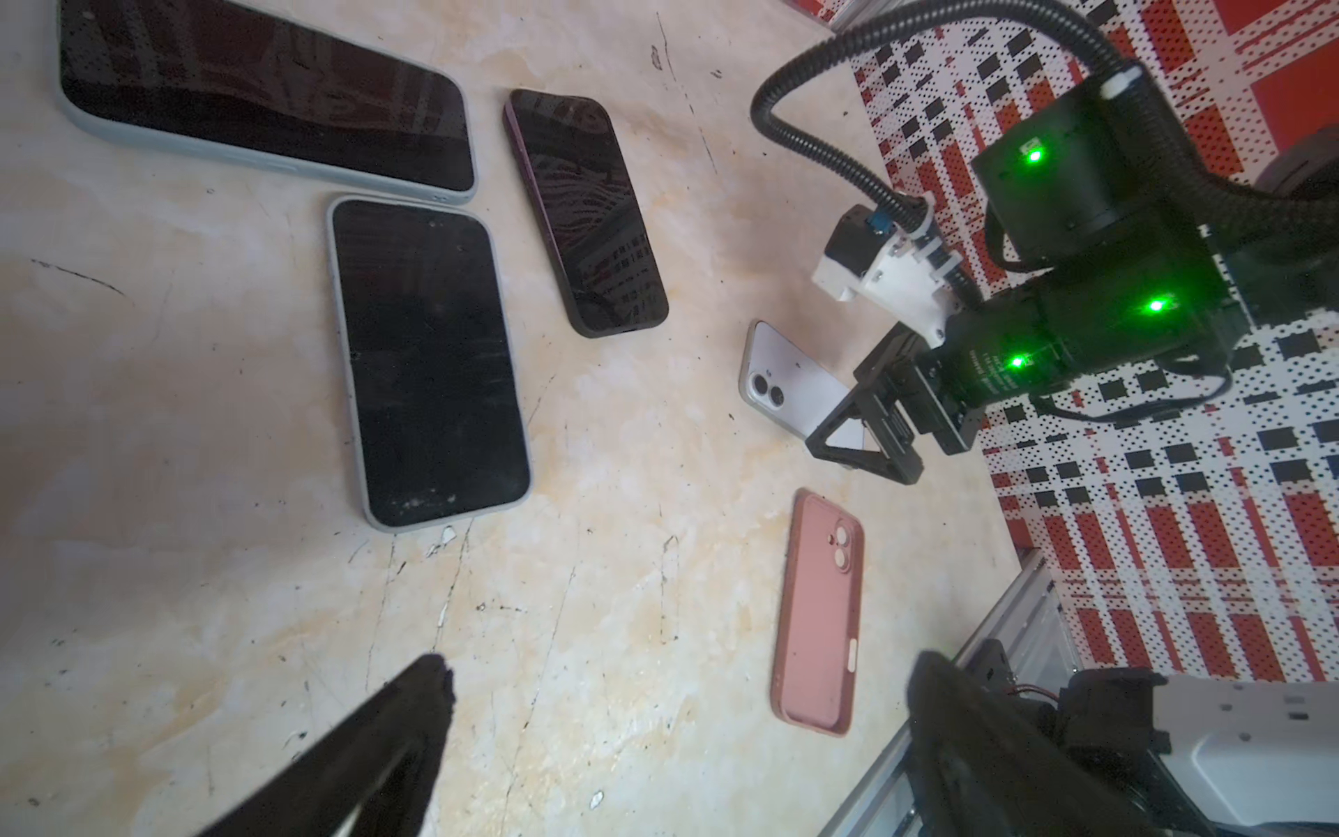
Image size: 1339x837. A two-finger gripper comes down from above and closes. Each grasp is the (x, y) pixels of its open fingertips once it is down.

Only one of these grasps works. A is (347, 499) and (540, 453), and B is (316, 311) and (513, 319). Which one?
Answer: B

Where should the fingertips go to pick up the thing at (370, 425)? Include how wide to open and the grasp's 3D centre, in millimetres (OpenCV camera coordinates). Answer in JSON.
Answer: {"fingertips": [[321, 363], [522, 356]], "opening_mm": 90, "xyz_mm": [-122, -25, 234]}

